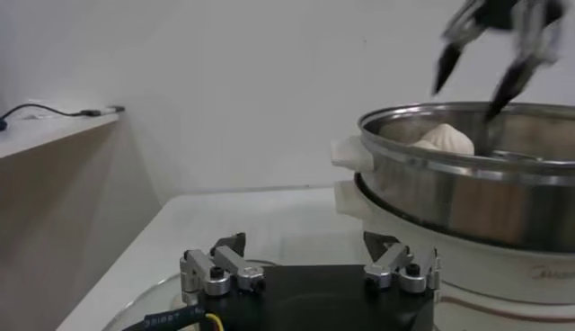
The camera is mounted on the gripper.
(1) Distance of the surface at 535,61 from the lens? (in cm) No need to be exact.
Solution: The depth is 26 cm.
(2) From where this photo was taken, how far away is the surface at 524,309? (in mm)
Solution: Estimated at 246 mm.
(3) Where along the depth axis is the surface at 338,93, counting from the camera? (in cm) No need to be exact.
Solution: Close to 65 cm.
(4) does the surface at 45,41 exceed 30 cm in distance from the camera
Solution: Yes
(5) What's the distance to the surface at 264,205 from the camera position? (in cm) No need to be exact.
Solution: It's 65 cm away.
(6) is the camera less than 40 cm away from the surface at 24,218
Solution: No
